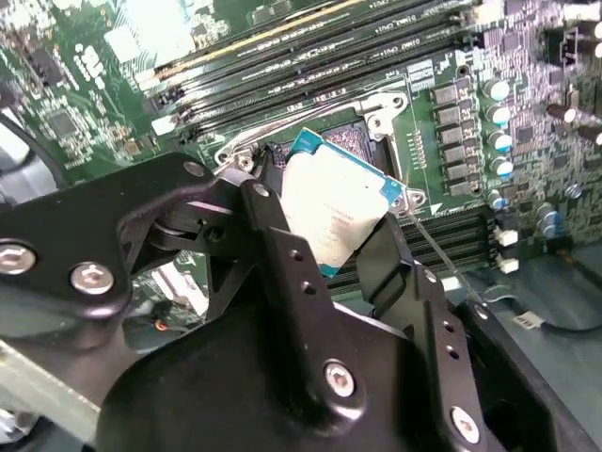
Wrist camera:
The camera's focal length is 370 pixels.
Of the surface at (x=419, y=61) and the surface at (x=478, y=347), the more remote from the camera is the surface at (x=419, y=61).
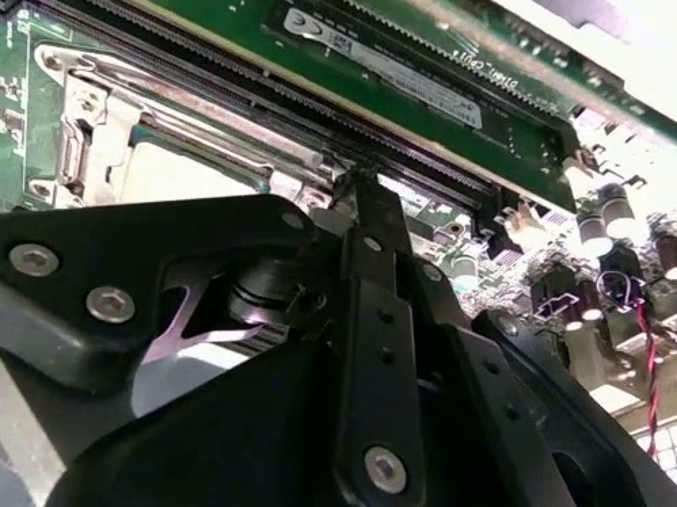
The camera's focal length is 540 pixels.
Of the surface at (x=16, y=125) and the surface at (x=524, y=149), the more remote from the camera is the surface at (x=16, y=125).
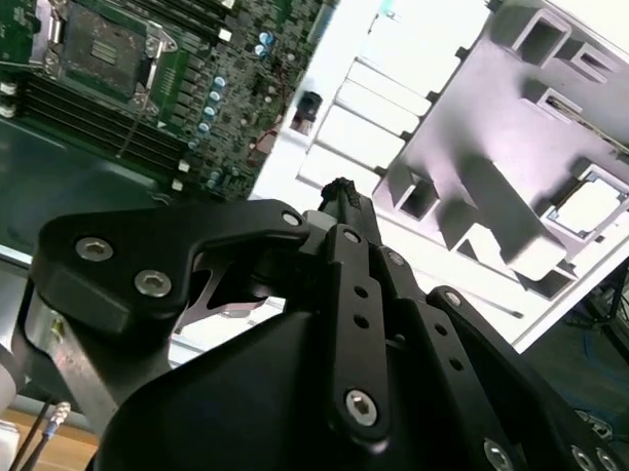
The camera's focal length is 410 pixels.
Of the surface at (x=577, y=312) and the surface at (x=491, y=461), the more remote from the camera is the surface at (x=577, y=312).
